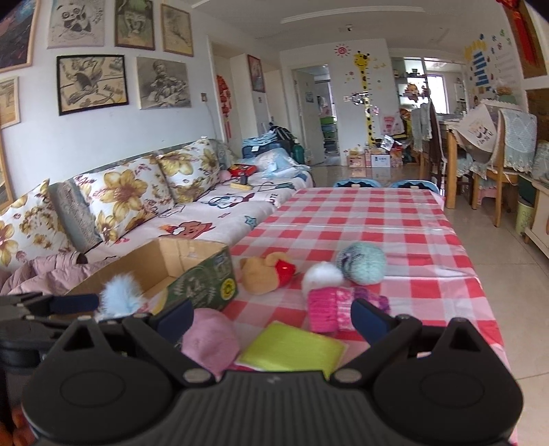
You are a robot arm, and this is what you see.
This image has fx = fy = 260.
**Question:** If I exchange the positions of the tan plush bear at pixel (266,274) and the teal knitted ball at pixel (363,263), which way does the tan plush bear at pixel (266,274) travel in this photo, left or right?
**Answer:** Right

**Question:** Reading the photo row by row from the bottom, which of the tan plush bear at pixel (266,274) or the pink plush roll at pixel (210,342) would you reach first?
**Answer:** The pink plush roll

**Question:** If the camera fired its flash, would the pink plush roll at pixel (210,342) catch less of that light than the teal knitted ball at pixel (363,263)?
**Answer:** No

**Question:** A robot computes the horizontal offset from the pink plush roll at pixel (210,342) to the teal knitted ball at pixel (363,263) in image pixels, with x increasing rightward. Is that offset positive or negative?
**Answer:** Positive

